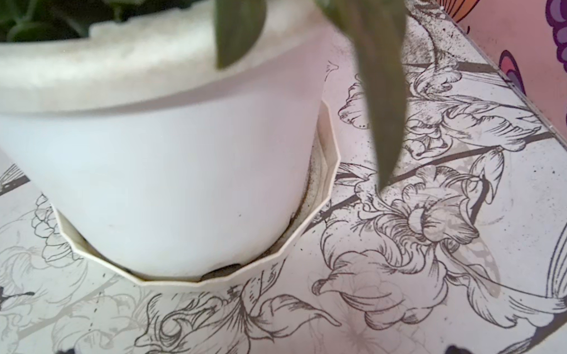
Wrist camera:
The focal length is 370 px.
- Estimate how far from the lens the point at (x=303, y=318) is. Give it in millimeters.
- Roughly 179 mm from the viewpoint.
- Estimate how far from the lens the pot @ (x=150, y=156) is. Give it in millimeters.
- Roughly 98 mm from the viewpoint.
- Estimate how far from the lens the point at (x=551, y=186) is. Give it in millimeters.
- Roughly 223 mm from the viewpoint.
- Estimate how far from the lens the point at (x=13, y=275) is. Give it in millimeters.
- Roughly 186 mm from the viewpoint.
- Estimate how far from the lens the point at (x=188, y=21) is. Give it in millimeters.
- Roughly 66 mm from the viewpoint.
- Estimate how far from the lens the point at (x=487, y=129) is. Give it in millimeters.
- Roughly 247 mm from the viewpoint.
